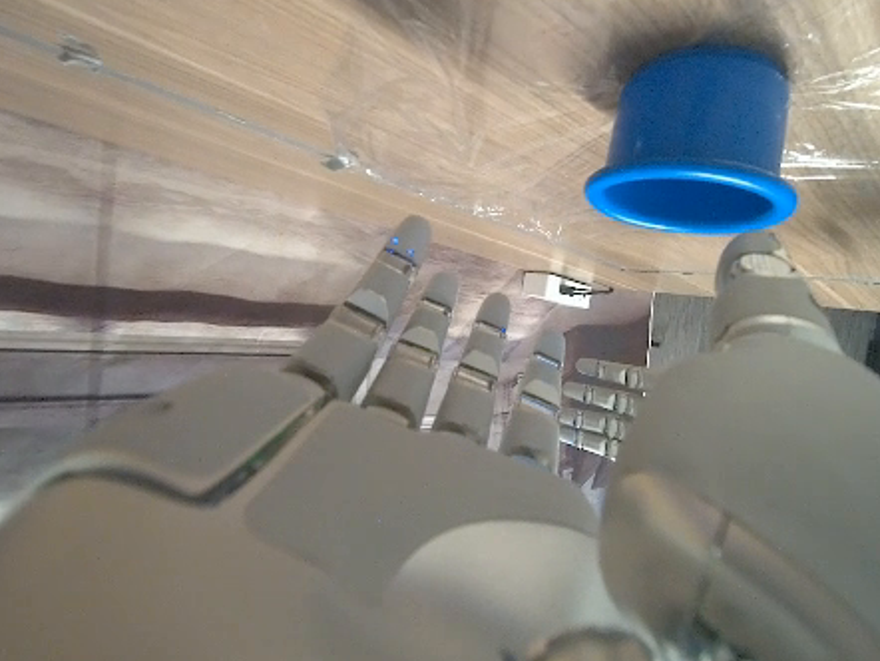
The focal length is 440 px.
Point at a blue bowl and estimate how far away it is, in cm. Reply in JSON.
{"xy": [693, 138], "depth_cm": 15.6}
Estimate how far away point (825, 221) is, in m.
0.312
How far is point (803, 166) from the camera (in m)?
0.238
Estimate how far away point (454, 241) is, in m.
0.724
